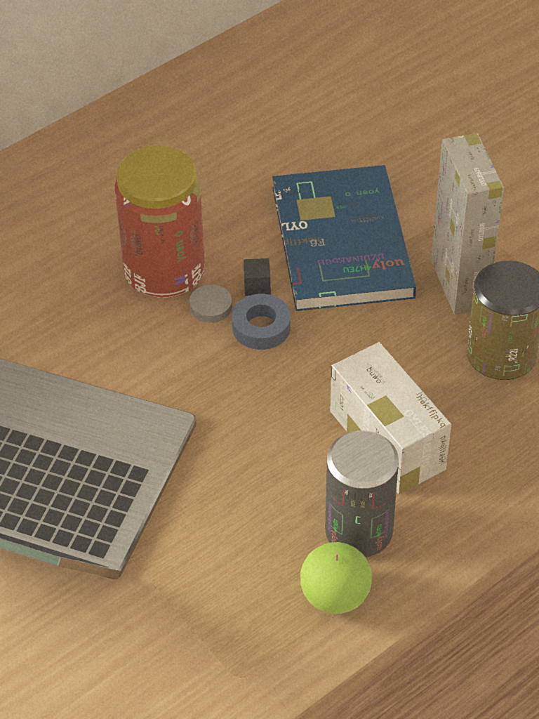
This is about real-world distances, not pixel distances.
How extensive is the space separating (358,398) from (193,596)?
9.91 inches

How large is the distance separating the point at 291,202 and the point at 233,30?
1.091 feet

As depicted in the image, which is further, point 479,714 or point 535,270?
point 479,714

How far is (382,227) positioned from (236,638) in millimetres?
537

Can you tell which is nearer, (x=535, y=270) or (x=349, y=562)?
(x=349, y=562)

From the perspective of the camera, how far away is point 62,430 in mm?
1751

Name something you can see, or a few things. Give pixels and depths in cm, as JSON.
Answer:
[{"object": "box", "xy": [464, 218], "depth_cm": 174.7}, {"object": "can", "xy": [361, 491], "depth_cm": 157.4}]

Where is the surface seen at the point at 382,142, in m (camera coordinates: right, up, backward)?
(0.133, 0.255, -2.036)

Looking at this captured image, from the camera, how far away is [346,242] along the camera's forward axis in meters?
1.91

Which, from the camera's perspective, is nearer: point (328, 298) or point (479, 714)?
point (328, 298)

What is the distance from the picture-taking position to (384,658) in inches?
63.21

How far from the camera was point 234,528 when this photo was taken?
1.69 metres

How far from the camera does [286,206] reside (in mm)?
1943

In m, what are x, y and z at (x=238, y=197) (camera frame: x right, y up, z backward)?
(-0.035, 0.185, -1.980)

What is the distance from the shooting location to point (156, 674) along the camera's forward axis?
1.58 meters

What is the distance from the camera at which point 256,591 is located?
164.0 cm

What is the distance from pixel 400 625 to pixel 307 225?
1.673 ft

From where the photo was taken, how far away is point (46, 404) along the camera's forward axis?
69.79 inches
